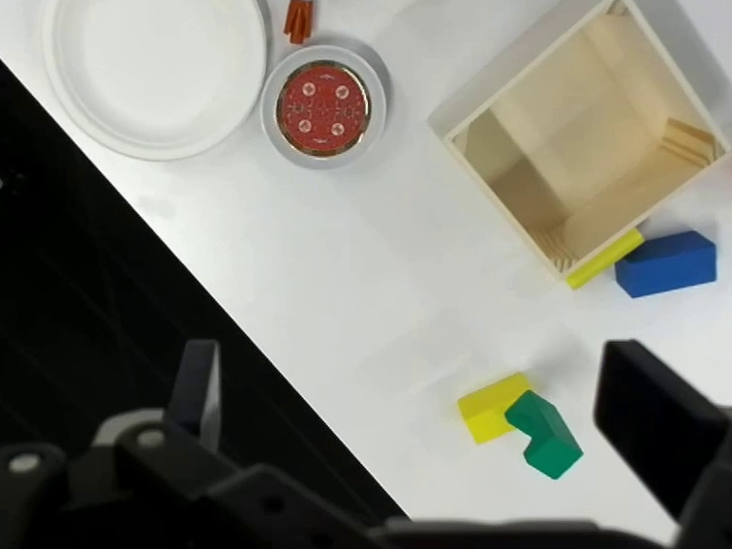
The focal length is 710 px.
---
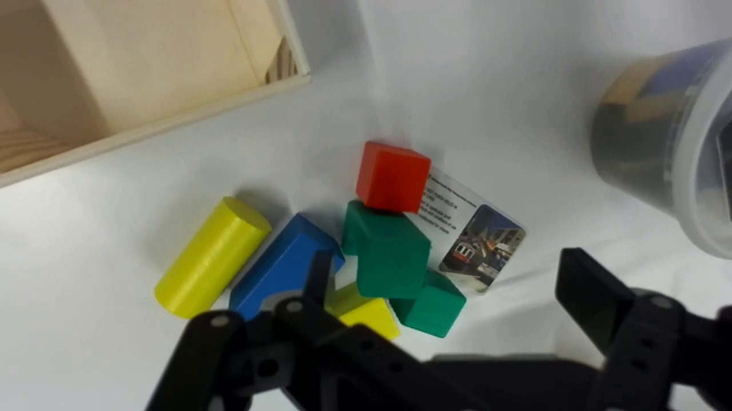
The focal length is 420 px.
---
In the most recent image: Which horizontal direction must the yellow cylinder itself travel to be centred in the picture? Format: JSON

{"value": "right"}

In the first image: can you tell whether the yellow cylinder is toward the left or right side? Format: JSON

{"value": "right"}

